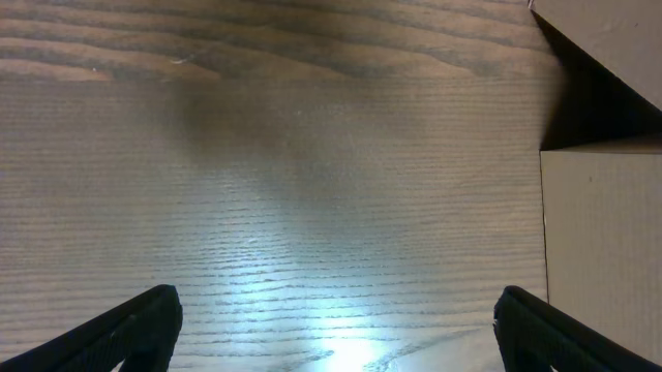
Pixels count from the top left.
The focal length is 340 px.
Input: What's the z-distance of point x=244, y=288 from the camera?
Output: 21.5 cm.
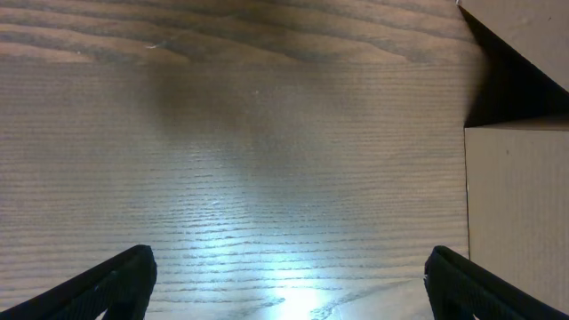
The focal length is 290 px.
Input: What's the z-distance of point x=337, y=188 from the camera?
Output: 22.5 cm.
